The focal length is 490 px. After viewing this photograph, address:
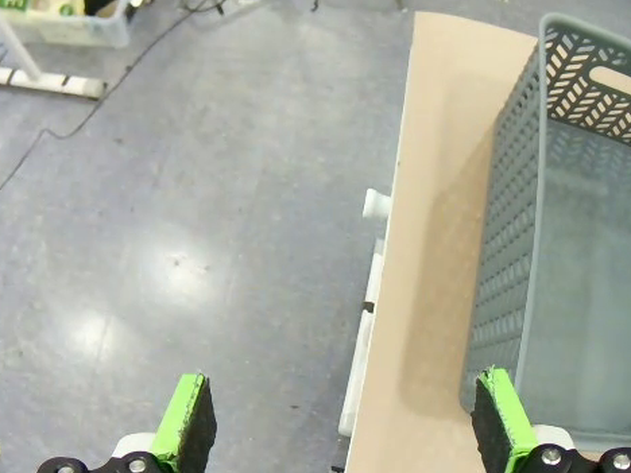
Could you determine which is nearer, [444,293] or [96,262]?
[444,293]

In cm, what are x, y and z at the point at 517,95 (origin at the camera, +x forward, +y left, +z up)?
(34.6, -15.6, 10.9)

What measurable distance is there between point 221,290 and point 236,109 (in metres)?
0.527

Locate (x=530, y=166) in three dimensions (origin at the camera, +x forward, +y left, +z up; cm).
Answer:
(29.8, -14.1, 4.6)

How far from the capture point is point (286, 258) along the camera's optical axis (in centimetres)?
124.4

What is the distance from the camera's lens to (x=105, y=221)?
1.263 m

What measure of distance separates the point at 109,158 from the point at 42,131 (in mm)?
281

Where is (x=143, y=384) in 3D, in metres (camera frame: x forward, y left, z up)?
(1.135, 0.429, -0.371)

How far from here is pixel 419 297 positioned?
0.381 m

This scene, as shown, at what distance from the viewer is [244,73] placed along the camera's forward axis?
1415 mm

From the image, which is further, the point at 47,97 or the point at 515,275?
the point at 47,97

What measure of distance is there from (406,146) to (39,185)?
1256mm

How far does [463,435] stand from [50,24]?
165.8 centimetres

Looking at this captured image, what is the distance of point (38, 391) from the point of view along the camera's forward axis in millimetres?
1112

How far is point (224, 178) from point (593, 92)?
105.9cm

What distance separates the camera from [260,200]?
50.77 inches

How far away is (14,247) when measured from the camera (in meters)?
1.231

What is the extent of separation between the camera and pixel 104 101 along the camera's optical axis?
54.28 inches

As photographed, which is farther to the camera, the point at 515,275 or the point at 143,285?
the point at 143,285

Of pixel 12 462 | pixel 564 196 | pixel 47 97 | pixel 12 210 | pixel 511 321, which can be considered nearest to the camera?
pixel 511 321

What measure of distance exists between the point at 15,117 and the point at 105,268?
649mm

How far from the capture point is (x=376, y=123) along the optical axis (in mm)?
1371

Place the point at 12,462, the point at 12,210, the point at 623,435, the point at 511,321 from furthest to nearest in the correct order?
the point at 12,210
the point at 12,462
the point at 623,435
the point at 511,321
